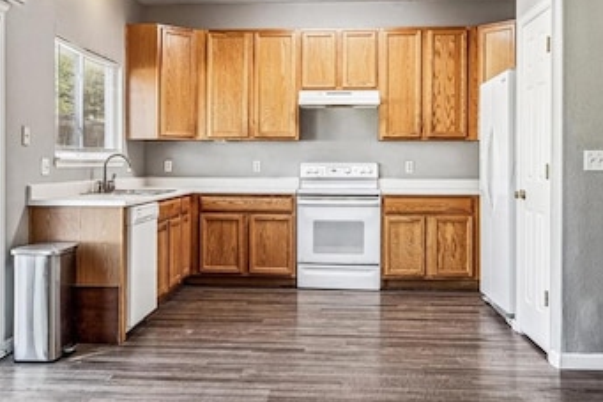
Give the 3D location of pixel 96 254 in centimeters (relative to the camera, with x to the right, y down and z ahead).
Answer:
(-128, 33, 426)

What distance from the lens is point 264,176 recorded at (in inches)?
269

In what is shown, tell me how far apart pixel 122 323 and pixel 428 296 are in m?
2.78

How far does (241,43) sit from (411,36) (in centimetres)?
159

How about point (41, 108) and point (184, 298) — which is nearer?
point (41, 108)

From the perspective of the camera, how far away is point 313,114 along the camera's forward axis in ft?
22.1

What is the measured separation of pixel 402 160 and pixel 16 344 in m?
4.05

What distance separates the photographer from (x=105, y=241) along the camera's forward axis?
4.25 m

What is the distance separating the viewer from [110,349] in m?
4.15

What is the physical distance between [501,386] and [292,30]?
4014 millimetres

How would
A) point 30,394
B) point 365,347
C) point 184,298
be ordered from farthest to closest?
point 184,298
point 365,347
point 30,394

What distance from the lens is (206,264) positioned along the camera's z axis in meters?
6.34

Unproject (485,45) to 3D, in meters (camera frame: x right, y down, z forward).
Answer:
(1.60, -1.36, 5.96)

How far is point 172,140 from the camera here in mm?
6757

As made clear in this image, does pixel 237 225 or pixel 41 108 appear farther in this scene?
pixel 237 225

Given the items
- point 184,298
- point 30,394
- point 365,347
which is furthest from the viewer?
point 184,298

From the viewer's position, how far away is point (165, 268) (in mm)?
5349

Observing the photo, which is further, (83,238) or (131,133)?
(131,133)

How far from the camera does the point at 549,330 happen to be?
3.95 metres

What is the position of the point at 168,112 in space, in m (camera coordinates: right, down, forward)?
(-1.24, -0.83, 6.33)

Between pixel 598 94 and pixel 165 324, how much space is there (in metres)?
3.13

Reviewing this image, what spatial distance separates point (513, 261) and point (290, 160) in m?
2.65

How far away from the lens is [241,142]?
6.81 m
